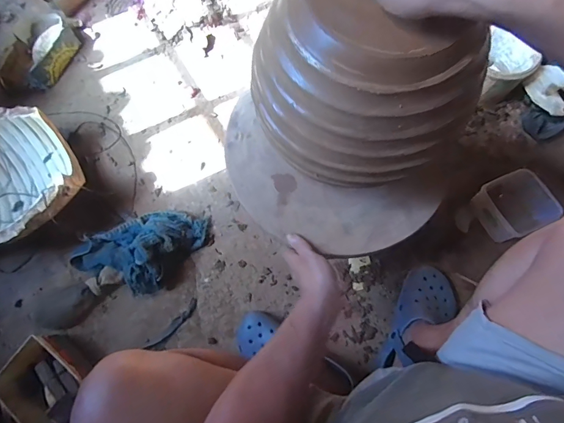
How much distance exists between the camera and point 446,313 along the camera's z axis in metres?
0.763

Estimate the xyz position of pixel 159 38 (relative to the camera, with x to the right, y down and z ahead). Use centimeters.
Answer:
(-36.7, -52.0, 103.4)

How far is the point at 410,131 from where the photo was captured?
0.372 metres

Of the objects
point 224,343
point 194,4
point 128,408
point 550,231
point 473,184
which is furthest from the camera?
point 194,4

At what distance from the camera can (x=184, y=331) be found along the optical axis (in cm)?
80.2

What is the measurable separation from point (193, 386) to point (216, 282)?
0.423 meters

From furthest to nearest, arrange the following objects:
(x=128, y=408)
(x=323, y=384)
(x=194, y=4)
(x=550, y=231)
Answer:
(x=194, y=4)
(x=323, y=384)
(x=550, y=231)
(x=128, y=408)

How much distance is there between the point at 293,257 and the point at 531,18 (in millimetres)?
415

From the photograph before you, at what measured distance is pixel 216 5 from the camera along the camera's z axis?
3.439ft

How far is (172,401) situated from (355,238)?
0.357 m

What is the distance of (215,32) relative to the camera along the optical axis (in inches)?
40.64

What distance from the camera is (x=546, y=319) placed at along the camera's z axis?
43.6 cm

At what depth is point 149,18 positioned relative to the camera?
3.436 feet

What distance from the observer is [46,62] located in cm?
96.0

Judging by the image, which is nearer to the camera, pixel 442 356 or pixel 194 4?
pixel 442 356

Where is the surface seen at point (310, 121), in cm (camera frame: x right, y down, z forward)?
(3.0, -9.8, 38.3)

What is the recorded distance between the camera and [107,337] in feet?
2.578

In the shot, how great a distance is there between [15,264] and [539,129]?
1333 mm

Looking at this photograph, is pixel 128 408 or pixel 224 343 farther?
pixel 224 343

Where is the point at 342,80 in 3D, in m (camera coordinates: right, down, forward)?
(0.057, -0.125, 0.336)

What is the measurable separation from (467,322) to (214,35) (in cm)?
96.4

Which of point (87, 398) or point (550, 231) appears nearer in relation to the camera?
point (87, 398)

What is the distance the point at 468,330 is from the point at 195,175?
681mm
